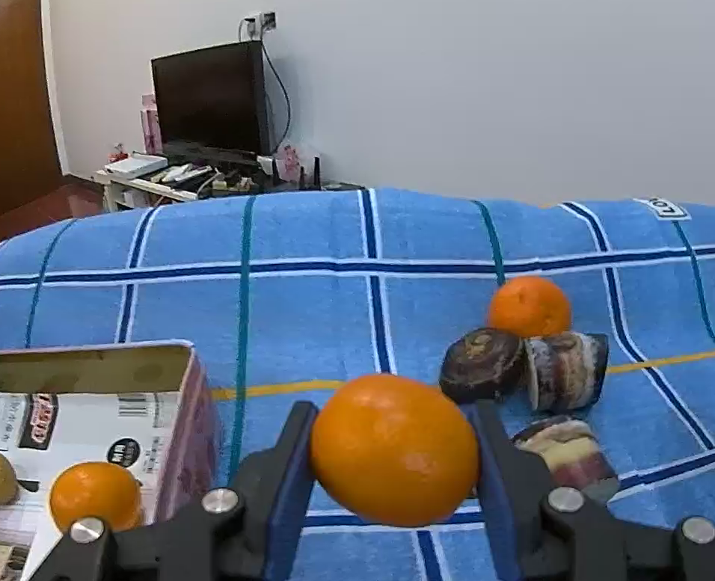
Say whether the point at (98, 16) sits closer to the lens than the point at (659, 225) does.
nope
Say whether the point at (556, 191) sits closer to the lens than the point at (220, 59) does.
yep
Say whether the point at (344, 167) sits closer to the lens than the point at (226, 277) does.
nope
Could you estimate how far the point at (293, 511) is from the camera (mm)?
83 mm
Estimate the true distance between the point at (98, 16) and the point at (344, 167). Give it in mm.
2312 mm
